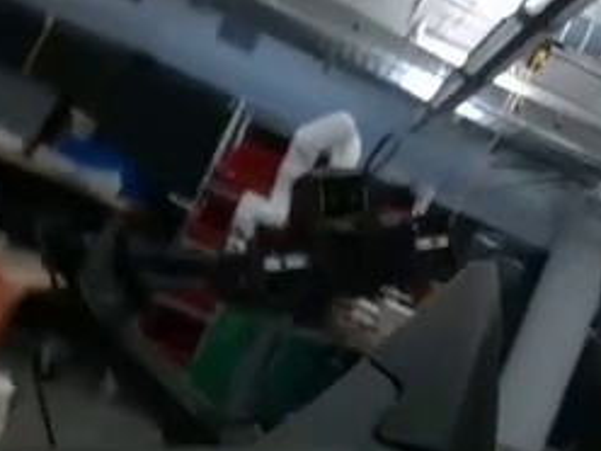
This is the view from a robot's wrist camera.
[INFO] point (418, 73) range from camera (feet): 16
